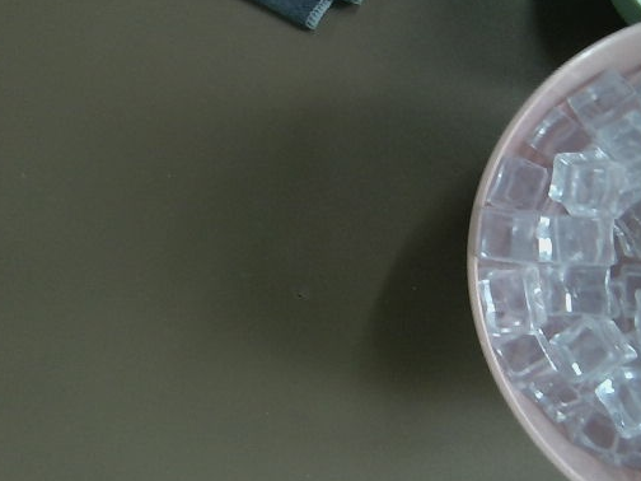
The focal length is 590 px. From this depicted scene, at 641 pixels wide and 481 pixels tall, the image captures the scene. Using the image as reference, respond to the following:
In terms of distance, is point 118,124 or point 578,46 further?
point 118,124

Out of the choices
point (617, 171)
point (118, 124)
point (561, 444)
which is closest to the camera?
point (561, 444)

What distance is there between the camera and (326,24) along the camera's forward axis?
0.343 metres

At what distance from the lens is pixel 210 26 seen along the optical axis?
34.8 cm

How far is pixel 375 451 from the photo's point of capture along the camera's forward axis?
12.74 inches

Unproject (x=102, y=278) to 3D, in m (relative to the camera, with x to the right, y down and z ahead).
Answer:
(-0.127, 0.022, 0.347)

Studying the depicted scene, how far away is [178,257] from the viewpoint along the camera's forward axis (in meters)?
0.343

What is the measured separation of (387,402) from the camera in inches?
12.80

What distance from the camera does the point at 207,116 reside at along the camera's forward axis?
345mm

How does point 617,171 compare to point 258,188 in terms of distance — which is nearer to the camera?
point 617,171

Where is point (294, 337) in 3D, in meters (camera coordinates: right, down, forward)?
(-0.015, 0.055, 0.334)

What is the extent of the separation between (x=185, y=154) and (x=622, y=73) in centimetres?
23.4

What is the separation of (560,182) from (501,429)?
142 mm

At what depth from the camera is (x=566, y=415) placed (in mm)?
254

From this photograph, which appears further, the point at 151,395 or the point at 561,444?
the point at 151,395

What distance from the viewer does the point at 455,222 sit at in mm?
330

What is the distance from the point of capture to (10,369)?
1.147 ft

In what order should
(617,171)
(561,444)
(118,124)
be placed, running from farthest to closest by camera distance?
(118,124)
(617,171)
(561,444)

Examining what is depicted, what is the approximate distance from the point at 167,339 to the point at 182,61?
16.3 centimetres

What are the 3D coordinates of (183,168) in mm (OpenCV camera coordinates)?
(-80, -42, 345)

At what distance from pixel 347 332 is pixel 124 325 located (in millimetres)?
130

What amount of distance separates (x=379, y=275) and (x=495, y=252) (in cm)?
9.4

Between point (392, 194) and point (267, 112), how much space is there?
0.087 meters
